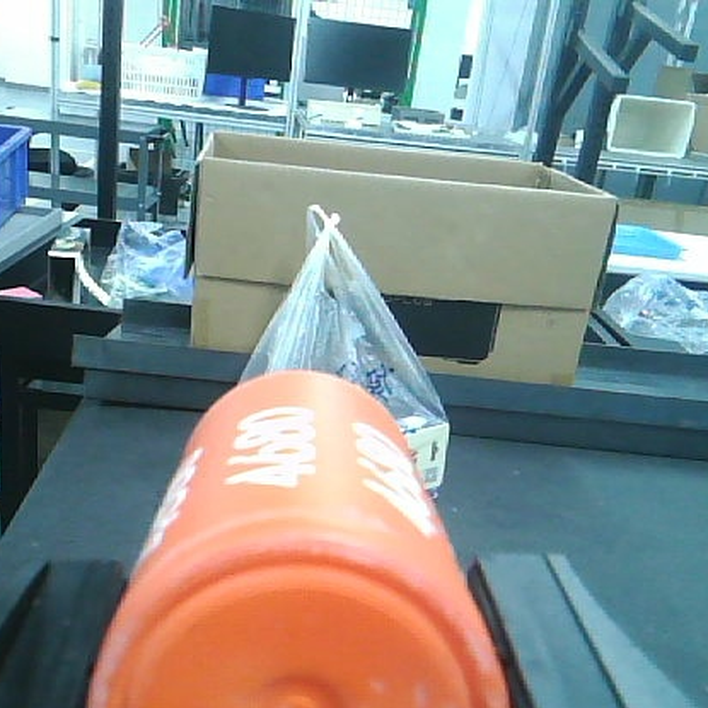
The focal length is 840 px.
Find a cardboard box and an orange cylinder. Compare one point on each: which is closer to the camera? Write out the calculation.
Cardboard box: pixel (485, 248), depth ≈ 91.6 cm
Orange cylinder: pixel (299, 666), depth ≈ 8.2 cm
Compare the depths: 8.2 < 91.6
Closer: orange cylinder
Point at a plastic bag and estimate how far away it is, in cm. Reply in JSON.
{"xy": [652, 306], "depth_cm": 160.1}
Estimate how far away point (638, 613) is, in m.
0.704
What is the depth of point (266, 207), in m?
0.880
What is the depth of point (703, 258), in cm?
212.1
